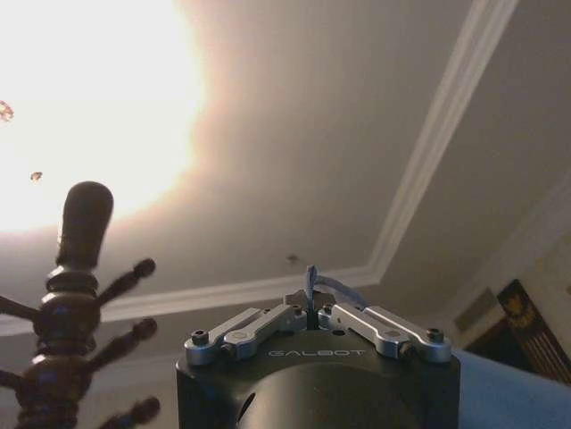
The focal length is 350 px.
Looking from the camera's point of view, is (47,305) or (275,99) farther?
(275,99)

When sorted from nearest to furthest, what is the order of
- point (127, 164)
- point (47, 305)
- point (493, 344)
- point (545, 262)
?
point (47, 305), point (127, 164), point (545, 262), point (493, 344)

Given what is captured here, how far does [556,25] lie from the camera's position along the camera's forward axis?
138.6 cm

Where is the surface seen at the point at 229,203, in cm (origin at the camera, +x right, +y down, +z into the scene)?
(-32.9, -9.5, 203.5)

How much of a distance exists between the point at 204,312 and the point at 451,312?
2521 millimetres

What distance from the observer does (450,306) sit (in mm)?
3610

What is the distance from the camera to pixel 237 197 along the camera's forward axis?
6.579ft

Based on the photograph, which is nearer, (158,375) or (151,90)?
(151,90)

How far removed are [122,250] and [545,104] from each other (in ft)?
8.07

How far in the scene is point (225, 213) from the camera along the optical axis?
209.3 centimetres

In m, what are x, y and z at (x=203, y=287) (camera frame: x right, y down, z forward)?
(-0.646, 0.525, 2.743)

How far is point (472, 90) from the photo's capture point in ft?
5.17

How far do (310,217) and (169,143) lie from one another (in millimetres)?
1012

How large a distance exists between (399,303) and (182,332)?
201.1 cm

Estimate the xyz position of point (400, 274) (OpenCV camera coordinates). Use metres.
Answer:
(0.931, 0.451, 2.890)

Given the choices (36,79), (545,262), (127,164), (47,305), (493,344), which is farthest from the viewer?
(493,344)

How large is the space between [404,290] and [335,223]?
1.23 m

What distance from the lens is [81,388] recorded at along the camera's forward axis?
0.47m

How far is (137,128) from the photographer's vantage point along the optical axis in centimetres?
153.2

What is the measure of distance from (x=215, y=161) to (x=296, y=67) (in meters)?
0.61

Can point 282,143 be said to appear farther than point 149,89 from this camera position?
Yes

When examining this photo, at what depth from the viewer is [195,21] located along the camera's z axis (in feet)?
4.10

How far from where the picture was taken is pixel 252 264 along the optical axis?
2608 millimetres
